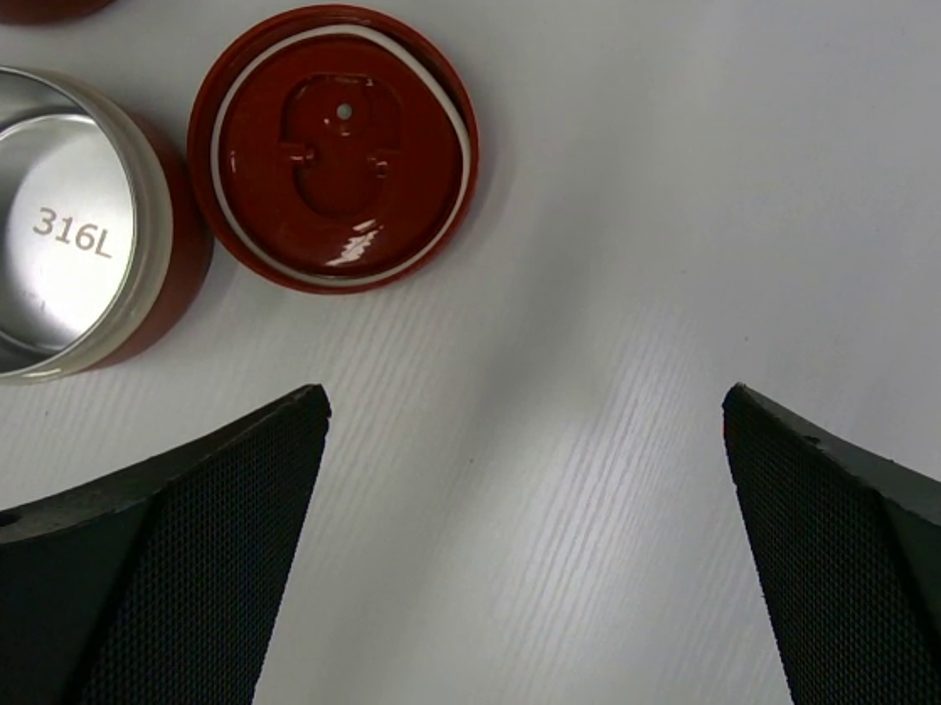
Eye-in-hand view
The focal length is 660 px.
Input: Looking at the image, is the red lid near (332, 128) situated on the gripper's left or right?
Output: left
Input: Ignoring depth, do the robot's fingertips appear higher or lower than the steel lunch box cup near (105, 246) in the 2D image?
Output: lower
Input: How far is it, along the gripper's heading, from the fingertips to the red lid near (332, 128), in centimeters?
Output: 15 centimeters
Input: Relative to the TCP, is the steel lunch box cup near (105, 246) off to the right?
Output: no
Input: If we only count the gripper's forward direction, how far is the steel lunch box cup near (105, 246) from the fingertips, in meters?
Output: 0.11 meters
